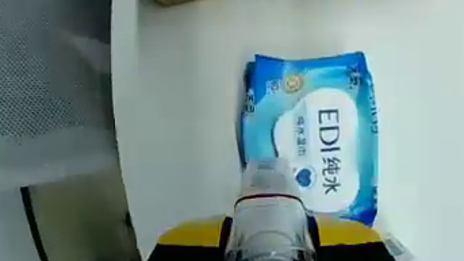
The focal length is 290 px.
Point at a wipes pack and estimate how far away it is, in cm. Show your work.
Pixel: (310, 114)
Opposite edges: (241, 139), (376, 139)
Size in the image = 376 - 241 = 135 px
Physical size ≈ 11.9 cm
Depth = focal length × physical size / size in the image = 290 × 11.9 / 135 = 25.6 cm
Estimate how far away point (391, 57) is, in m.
0.274
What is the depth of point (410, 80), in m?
0.272
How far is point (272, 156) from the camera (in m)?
0.242
